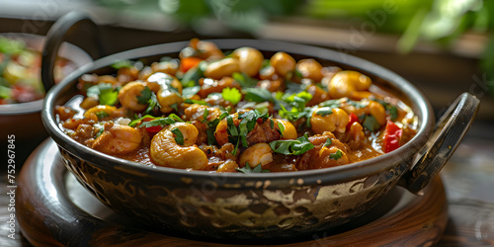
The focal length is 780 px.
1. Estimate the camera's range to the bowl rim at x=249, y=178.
Its depth is about 0.295m.
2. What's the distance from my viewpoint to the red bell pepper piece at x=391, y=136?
The red bell pepper piece at x=391, y=136 sits about 0.353m away.
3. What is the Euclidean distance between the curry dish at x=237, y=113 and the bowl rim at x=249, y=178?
0.053m or so.
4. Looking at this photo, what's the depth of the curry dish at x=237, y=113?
About 0.341m from the camera.
